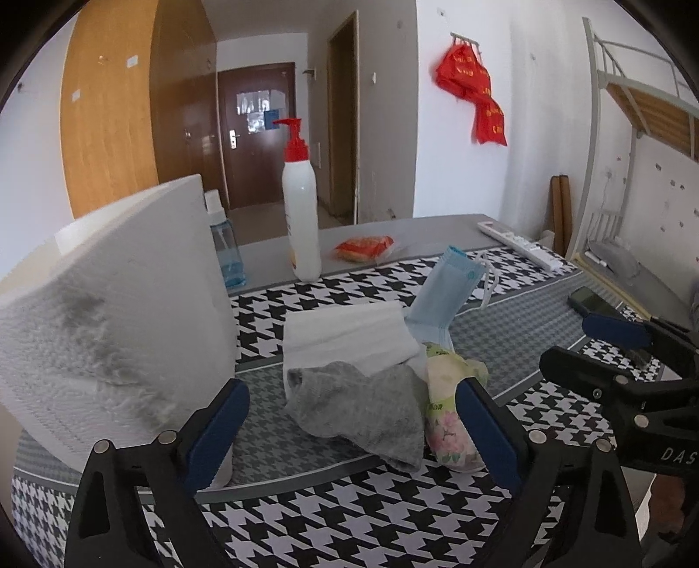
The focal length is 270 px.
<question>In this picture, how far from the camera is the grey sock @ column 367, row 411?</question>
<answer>The z-distance from the camera to the grey sock @ column 367, row 411 is 15.3 centimeters.</answer>
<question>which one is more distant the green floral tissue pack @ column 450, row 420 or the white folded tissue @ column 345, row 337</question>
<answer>Of the pair the green floral tissue pack @ column 450, row 420 and the white folded tissue @ column 345, row 337, the one farther out is the white folded tissue.</answer>
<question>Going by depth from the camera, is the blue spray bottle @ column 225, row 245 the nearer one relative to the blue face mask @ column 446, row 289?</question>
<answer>No</answer>
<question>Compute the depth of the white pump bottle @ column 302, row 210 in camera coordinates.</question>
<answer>The range from the camera to the white pump bottle @ column 302, row 210 is 28.1 centimeters.</answer>
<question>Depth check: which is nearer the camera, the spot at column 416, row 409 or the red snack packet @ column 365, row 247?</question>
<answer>For the spot at column 416, row 409 versus the red snack packet @ column 365, row 247, closer to the camera is the spot at column 416, row 409.</answer>
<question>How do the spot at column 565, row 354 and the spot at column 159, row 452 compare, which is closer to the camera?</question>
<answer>Checking the spot at column 565, row 354 against the spot at column 159, row 452, the one with less depth is the spot at column 159, row 452.</answer>
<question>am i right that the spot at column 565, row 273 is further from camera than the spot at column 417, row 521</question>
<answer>Yes</answer>
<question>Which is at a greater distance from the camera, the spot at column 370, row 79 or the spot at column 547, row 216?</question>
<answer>Comparing how far the spot at column 370, row 79 and the spot at column 547, row 216 are from the camera, the farther is the spot at column 547, row 216.</answer>
